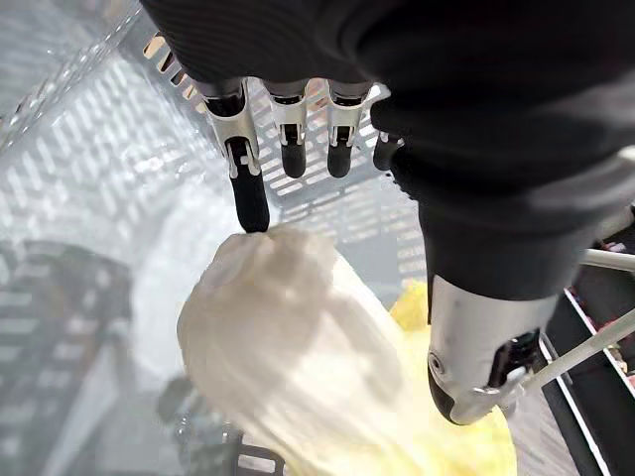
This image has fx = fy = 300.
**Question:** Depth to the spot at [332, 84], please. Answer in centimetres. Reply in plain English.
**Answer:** About 13.8 centimeters from the camera.

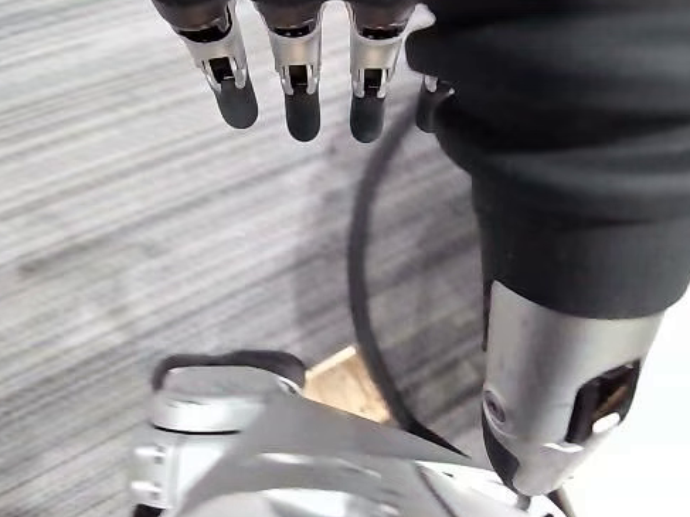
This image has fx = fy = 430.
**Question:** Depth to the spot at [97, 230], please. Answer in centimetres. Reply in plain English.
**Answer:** About 56.2 centimeters from the camera.

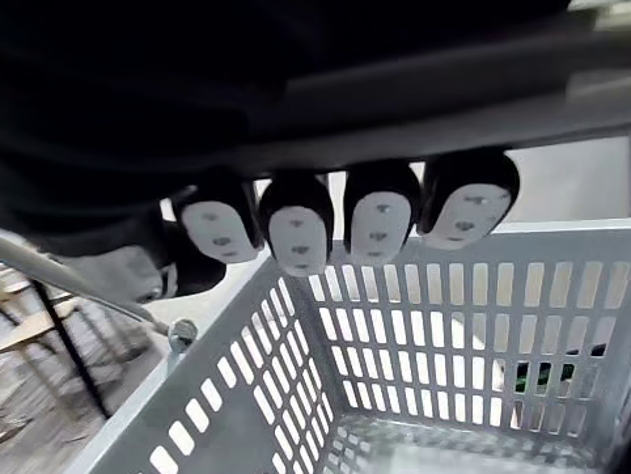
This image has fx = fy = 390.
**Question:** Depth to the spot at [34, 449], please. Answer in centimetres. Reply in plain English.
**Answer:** About 158.9 centimeters from the camera.

